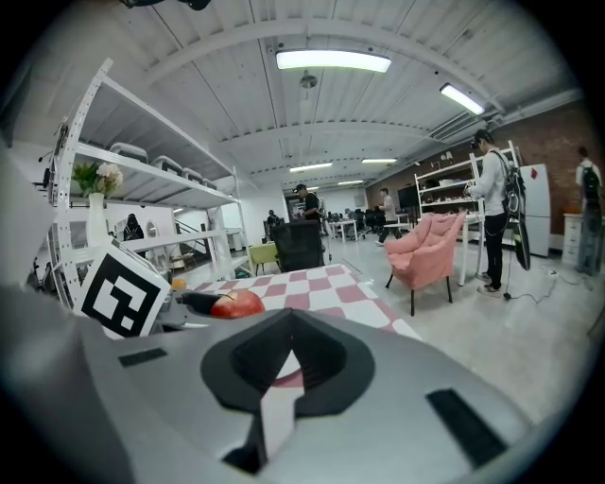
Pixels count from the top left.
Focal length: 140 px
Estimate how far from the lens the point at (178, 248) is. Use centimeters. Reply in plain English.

Relative to the camera, the point at (178, 248) sits at a depth of 341.1 cm.

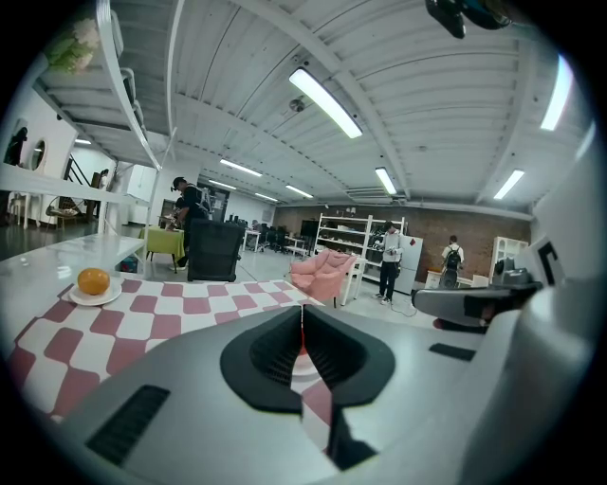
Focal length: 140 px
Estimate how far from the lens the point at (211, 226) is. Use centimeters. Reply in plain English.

Relative to the camera, the point at (211, 226) sits at a depth of 118.1 cm.

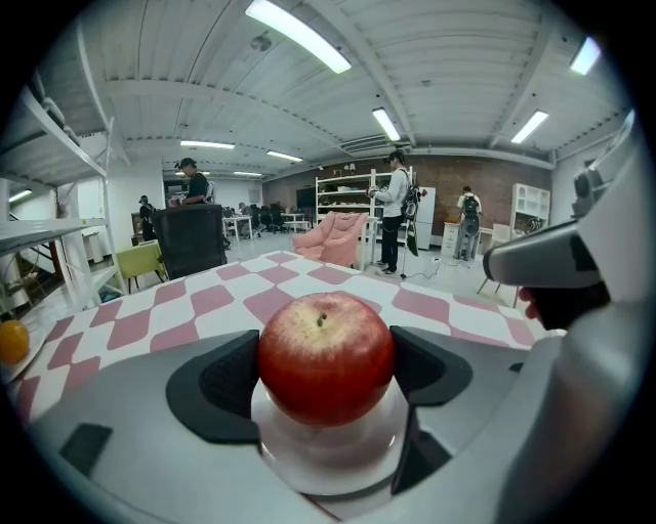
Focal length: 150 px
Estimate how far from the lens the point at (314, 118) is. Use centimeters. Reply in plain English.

Relative to the camera, the point at (314, 118) sits at a depth of 266.6 cm.

